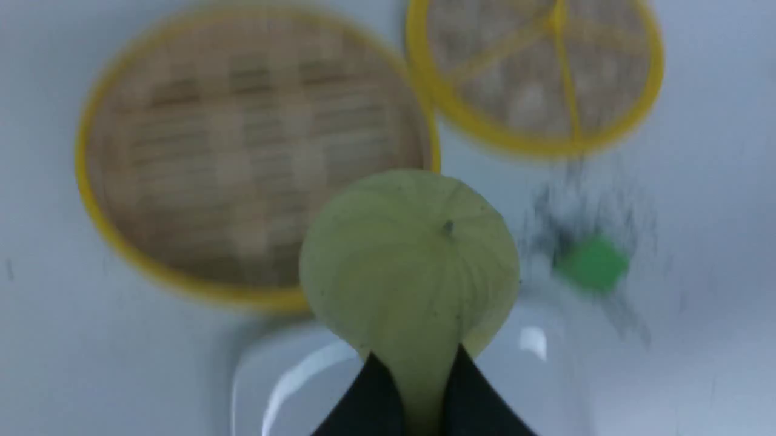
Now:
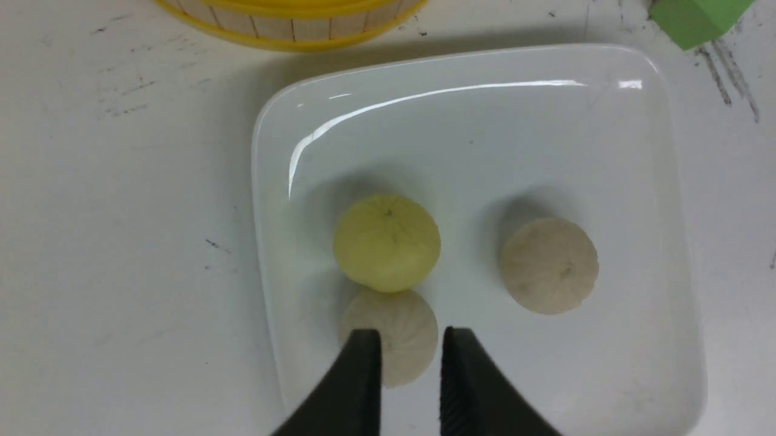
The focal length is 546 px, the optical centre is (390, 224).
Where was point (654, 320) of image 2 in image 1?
out of view
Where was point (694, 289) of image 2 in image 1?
out of view
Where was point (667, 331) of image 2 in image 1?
out of view
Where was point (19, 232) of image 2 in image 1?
out of view
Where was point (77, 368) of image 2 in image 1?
out of view
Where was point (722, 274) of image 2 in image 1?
out of view
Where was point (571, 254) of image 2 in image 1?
out of view
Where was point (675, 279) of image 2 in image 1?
out of view
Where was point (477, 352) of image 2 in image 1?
on the gripper
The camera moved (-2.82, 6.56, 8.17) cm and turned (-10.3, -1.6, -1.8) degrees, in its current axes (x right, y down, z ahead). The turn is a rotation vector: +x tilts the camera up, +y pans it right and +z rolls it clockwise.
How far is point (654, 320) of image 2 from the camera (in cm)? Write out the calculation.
In image 1: out of view, so can't triangulate
Depth: about 32.0 cm
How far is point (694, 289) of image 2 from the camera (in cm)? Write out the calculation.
In image 1: out of view, so can't triangulate
Depth: about 33.0 cm
